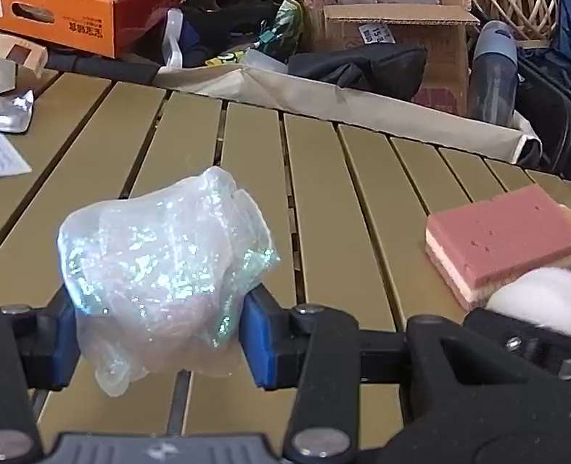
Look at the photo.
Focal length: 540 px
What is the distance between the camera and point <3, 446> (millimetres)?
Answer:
59
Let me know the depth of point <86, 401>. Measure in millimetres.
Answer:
220
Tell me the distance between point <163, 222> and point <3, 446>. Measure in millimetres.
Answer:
83
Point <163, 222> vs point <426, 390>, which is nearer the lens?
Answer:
point <426, 390>
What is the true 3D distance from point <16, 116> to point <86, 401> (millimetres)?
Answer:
289
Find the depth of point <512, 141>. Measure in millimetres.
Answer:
651
